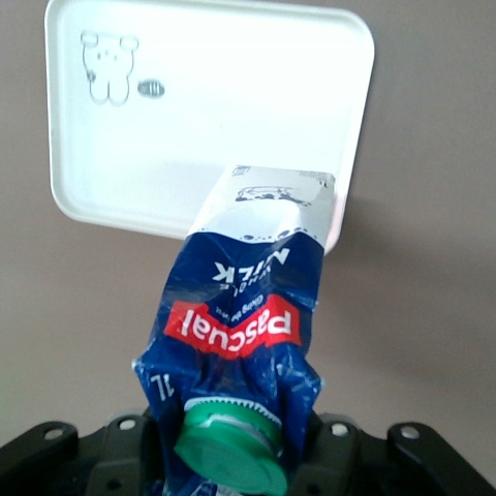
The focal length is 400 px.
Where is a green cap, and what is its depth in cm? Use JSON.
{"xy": [229, 443], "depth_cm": 10.4}
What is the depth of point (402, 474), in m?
0.10
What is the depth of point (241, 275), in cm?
15.3
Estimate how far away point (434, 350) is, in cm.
41.2
